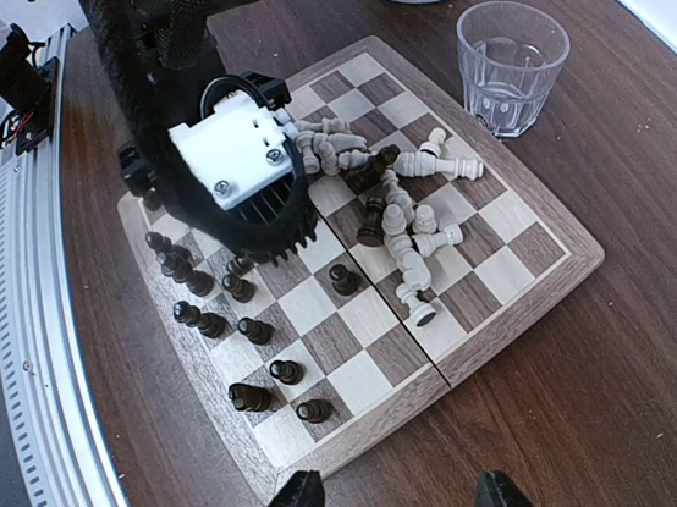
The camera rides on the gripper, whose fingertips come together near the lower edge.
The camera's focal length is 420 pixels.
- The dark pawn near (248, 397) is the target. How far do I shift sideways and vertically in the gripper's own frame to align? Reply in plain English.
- The alignment correction needed for the dark pawn near (248, 397) in the end effector's frame is 8.5cm left and 6.8cm down.
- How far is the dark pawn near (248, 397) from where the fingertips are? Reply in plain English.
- The dark pawn near (248, 397) is located 15.6cm from the end effector's fingertips.
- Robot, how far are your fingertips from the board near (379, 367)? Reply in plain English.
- The Euclidean distance from the gripper fingertips to the board near (379, 367) is 16.0cm.
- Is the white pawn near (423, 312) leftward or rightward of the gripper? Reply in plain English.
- Relative to the gripper, the white pawn near (423, 312) is on the right.
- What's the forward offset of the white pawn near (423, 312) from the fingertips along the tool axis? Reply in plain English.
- Looking down the gripper's axis, the fingertips are behind the white pawn near (423, 312) by 15.2cm.
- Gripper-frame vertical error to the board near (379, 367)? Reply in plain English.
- The up/down offset of the board near (379, 367) from the tool axis, in the end effector's frame, is 6.8cm down.
